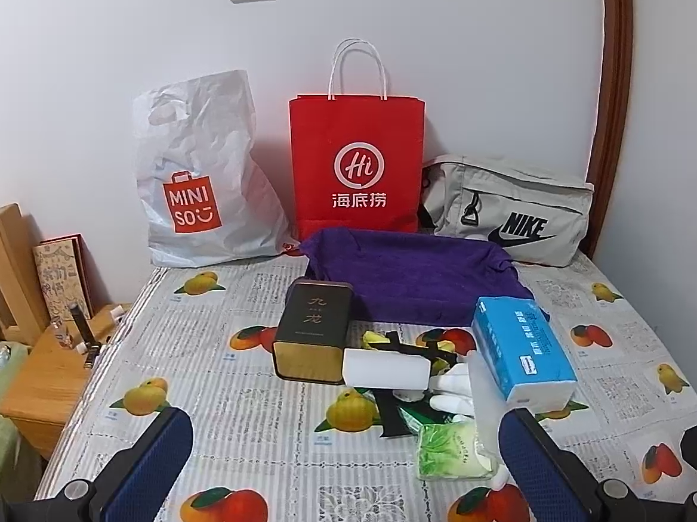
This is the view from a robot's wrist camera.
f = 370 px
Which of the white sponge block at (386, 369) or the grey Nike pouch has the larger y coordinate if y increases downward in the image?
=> The white sponge block
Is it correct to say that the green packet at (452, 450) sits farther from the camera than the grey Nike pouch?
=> No
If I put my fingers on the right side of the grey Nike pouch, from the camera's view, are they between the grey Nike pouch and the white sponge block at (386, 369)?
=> No
